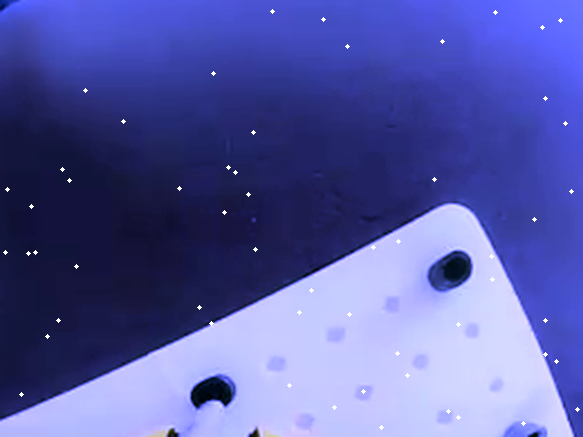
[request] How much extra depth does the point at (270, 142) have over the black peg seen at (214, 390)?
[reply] 1.5 inches
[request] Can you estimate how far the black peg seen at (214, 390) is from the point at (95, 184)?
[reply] 3.4 inches
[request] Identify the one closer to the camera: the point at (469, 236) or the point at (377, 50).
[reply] the point at (469, 236)
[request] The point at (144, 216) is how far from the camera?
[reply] 6.3 inches
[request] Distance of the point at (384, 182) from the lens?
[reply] 6.3 inches
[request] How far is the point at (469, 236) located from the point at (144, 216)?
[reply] 4.3 inches
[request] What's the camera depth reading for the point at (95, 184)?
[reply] 6.4 inches
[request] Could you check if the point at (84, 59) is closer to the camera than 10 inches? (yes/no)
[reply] yes
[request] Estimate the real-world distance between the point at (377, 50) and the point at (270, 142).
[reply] 2.3 inches
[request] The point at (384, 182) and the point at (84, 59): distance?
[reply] 5.2 inches
